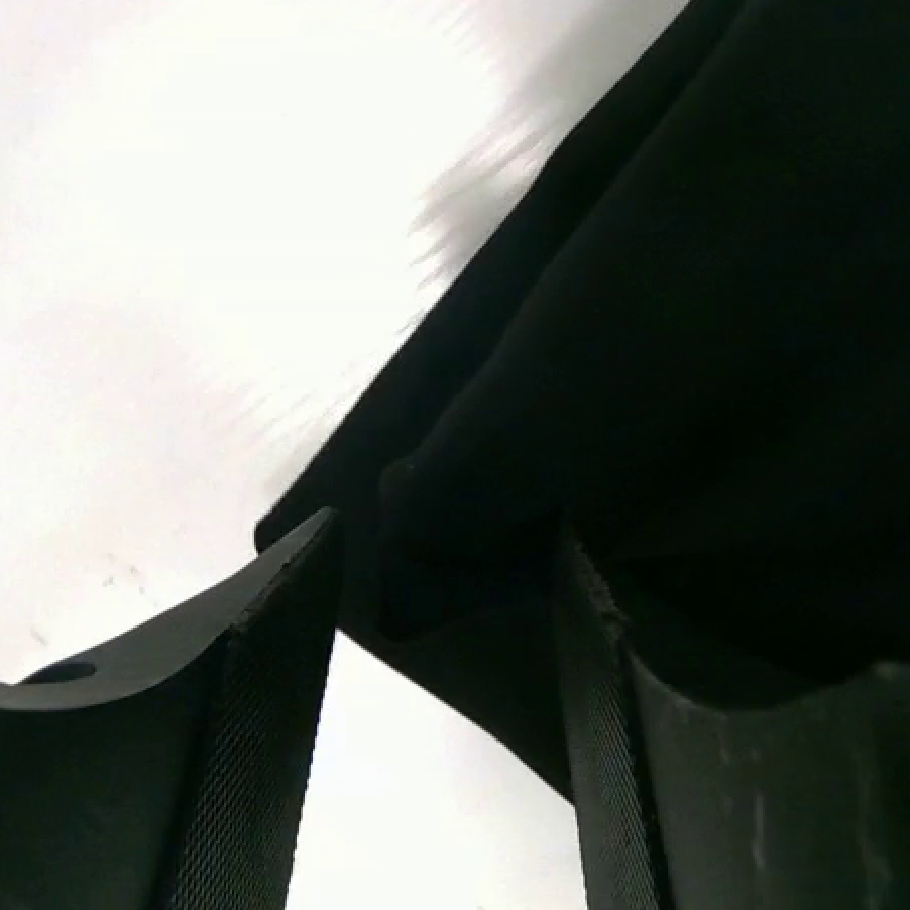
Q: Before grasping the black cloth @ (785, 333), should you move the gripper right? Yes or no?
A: yes
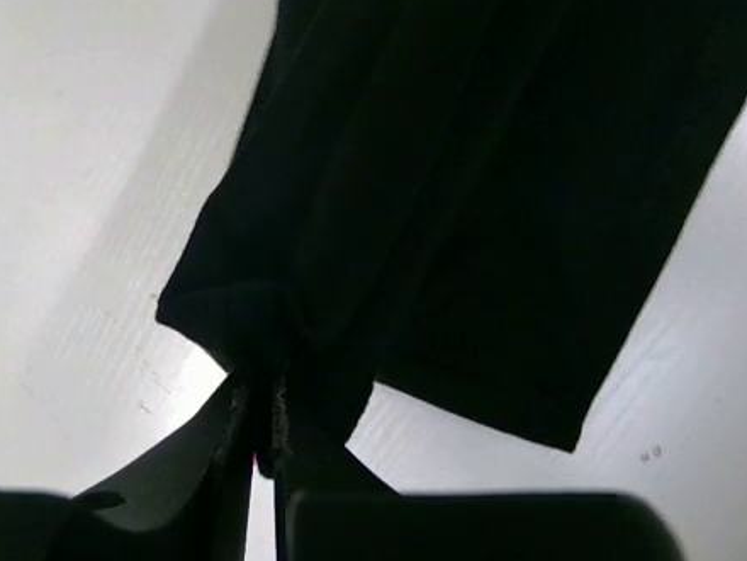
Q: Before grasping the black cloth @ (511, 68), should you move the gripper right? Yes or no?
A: yes
